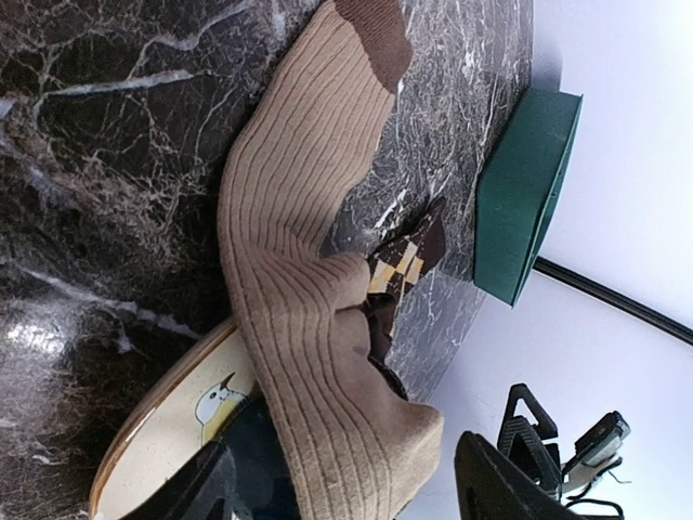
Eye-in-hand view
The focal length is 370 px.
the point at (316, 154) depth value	16 cm.
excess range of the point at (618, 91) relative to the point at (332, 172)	23 cm.
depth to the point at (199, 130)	11 cm.
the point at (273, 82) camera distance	12 cm.
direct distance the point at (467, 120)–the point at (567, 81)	32 cm.
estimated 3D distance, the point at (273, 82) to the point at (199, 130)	3 cm.
